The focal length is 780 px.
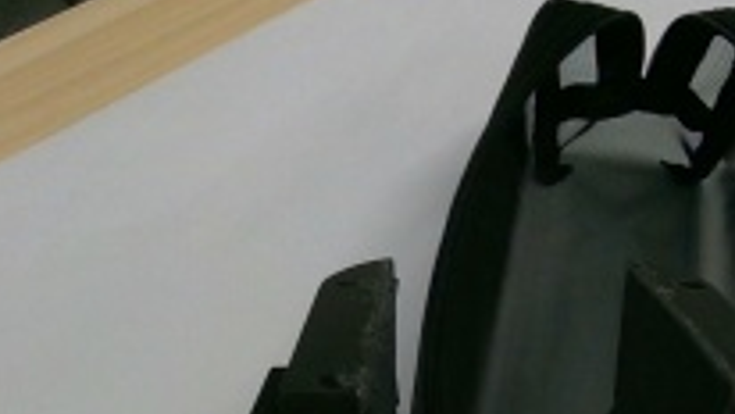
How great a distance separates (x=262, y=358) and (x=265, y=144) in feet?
0.279

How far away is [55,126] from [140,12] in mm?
75

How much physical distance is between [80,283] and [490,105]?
0.149m

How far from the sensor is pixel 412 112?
0.919 feet

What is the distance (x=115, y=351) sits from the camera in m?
0.230

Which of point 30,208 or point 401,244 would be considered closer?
point 401,244

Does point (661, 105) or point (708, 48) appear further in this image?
point (661, 105)

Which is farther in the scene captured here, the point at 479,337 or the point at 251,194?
the point at 251,194

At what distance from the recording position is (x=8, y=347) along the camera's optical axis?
0.235m

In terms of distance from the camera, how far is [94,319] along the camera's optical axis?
0.239 meters

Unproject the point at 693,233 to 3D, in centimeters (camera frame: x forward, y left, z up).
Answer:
(23.1, -10.1, -0.8)

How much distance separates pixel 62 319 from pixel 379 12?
0.548 feet

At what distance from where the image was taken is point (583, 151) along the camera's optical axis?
0.256m

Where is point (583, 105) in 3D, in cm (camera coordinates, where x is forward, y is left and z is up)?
(23.4, -6.6, 3.1)

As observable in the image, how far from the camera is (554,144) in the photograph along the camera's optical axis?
24.9cm

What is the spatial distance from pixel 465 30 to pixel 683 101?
105 millimetres

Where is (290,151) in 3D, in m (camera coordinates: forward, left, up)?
(0.275, 0.026, 0.019)

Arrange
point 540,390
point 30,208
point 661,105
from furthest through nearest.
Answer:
point 30,208, point 661,105, point 540,390

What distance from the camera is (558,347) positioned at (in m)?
0.213

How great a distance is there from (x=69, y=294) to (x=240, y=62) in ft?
0.366

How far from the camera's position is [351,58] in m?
0.302

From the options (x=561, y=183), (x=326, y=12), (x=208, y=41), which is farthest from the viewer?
(x=208, y=41)

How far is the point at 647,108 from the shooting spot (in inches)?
9.15
